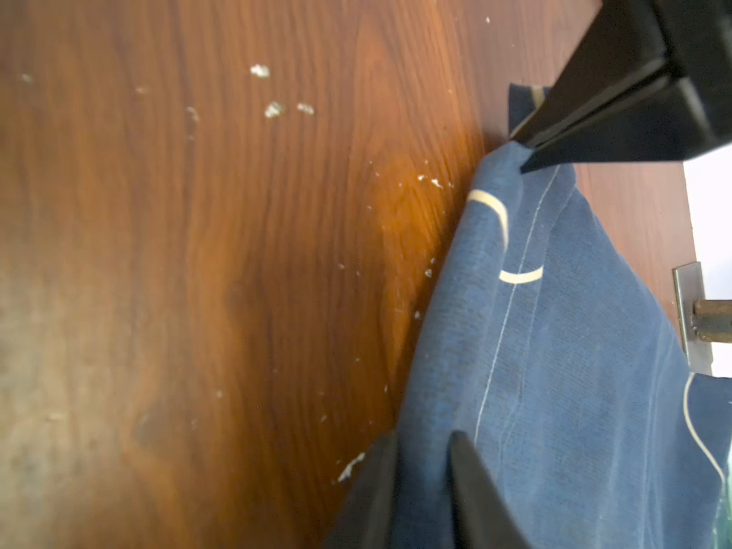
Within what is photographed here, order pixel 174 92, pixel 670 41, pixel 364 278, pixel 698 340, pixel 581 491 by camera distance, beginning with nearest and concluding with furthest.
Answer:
1. pixel 670 41
2. pixel 174 92
3. pixel 364 278
4. pixel 581 491
5. pixel 698 340

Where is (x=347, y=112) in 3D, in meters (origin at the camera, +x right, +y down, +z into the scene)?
(-0.007, -0.063, 0.130)

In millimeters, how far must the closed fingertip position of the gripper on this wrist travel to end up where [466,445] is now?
24

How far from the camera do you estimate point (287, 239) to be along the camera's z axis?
0.366ft

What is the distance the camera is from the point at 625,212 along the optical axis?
10.39 inches

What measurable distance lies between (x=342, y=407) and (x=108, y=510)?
0.064 m

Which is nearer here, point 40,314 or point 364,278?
point 40,314

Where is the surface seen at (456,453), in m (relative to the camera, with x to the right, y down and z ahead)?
(0.024, 0.043, 0.077)

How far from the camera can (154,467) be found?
86 millimetres

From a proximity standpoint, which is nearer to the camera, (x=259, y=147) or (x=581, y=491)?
(x=259, y=147)

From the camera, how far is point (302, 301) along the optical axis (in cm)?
11.2

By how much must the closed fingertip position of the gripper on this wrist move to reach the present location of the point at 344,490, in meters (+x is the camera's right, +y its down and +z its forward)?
(-0.018, 0.022, 0.018)

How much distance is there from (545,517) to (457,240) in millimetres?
131

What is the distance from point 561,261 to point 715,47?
110 millimetres

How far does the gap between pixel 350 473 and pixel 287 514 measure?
0.077 feet

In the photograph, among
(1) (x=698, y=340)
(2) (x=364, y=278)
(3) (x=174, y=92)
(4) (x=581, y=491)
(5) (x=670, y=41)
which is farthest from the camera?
(1) (x=698, y=340)

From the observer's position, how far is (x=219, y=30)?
0.107 metres

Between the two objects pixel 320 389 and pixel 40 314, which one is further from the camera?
pixel 320 389

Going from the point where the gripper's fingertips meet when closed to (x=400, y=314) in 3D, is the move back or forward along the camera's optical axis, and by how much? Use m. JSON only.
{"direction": "forward", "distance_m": 0.040}

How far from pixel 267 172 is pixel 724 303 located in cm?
54.2

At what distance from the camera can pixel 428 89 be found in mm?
156

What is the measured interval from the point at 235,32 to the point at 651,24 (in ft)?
0.410

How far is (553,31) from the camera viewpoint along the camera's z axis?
0.725 feet

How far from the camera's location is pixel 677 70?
7.3 centimetres

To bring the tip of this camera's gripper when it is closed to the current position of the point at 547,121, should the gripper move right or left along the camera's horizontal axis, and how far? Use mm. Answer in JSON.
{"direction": "right", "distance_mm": 59}

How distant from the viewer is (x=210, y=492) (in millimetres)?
92

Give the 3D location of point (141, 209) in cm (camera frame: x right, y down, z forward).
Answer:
(-6.1, -1.7, 9.1)
